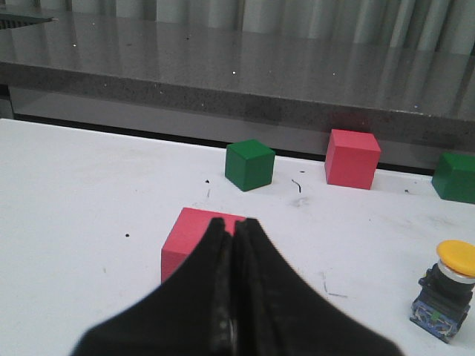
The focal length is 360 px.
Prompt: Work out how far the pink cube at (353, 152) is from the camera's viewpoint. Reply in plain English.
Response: Approximately 48.5 cm.

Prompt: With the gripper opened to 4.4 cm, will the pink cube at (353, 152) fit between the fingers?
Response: no

